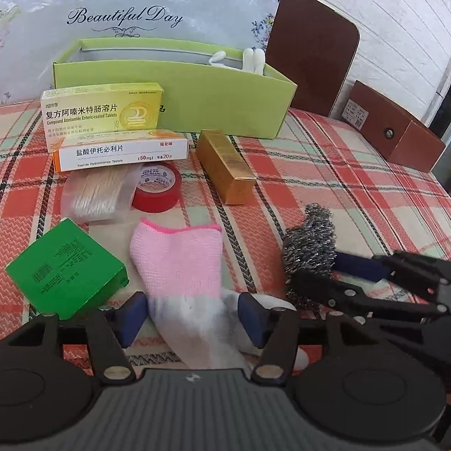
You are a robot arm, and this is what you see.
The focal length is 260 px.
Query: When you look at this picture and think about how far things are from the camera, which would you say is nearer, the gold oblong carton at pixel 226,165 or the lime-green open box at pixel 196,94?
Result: Closer: the gold oblong carton
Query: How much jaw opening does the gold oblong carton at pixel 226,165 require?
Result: That'd be about 3.8 cm.
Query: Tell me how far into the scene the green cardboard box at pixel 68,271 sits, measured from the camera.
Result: It's about 14.7 cm away.
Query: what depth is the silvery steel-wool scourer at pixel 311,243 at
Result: About 18.2 cm from the camera.
